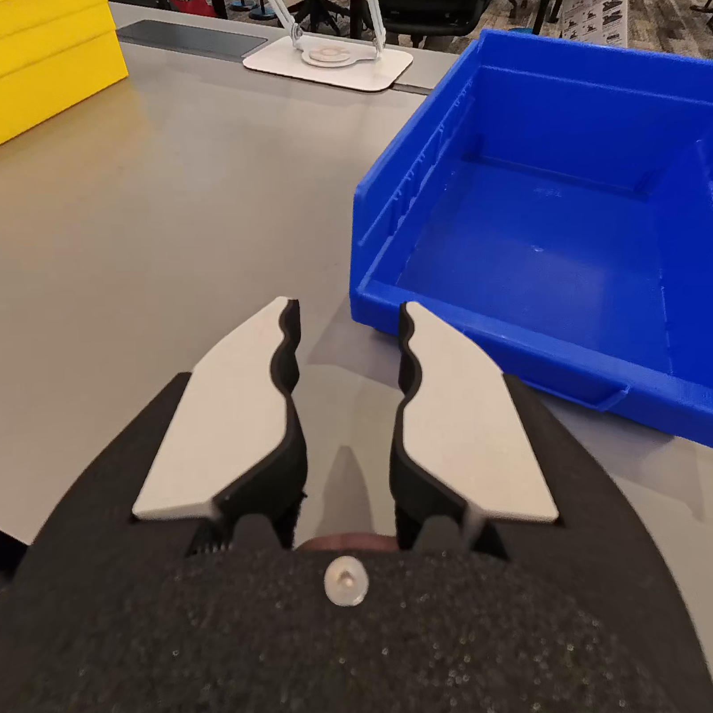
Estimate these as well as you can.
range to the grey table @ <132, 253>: 11 in
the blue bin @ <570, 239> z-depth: 12 in
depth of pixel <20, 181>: 13 in
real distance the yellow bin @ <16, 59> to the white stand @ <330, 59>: 14 in
